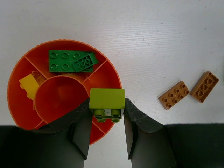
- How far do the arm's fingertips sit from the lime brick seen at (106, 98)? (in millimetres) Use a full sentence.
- The lime brick seen at (106, 98) is located 23 millimetres from the end effector's fingertips.
